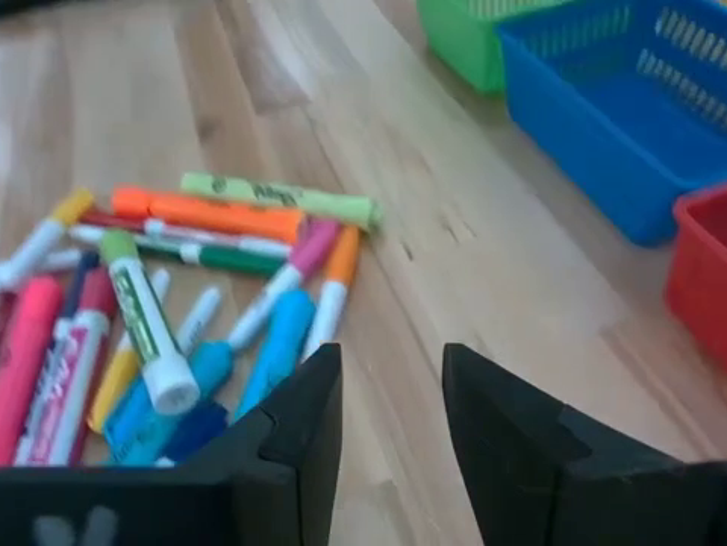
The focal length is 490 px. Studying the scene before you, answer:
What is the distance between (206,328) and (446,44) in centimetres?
25.3

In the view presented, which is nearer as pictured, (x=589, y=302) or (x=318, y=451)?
(x=318, y=451)

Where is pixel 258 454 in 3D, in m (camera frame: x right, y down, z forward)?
(-0.013, 0.022, 0.060)

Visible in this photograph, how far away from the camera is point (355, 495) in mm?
192

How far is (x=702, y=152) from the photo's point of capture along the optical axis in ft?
0.939

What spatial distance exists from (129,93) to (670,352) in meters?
0.400

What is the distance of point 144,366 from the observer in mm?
197

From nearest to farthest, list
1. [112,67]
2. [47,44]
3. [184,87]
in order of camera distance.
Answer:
[184,87], [112,67], [47,44]

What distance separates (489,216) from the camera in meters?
0.275

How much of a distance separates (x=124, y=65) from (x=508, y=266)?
0.361 meters

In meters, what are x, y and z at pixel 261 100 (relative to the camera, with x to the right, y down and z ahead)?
(-0.075, -0.126, 0.359)

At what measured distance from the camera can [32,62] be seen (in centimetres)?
42.7

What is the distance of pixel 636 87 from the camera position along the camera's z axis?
1.066ft

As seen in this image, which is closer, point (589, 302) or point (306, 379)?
point (306, 379)

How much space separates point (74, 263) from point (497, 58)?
0.277 m

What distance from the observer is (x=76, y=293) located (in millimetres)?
249

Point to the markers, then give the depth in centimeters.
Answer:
[149,325], 21.0 centimeters

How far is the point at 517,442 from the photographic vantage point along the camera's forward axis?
69 mm
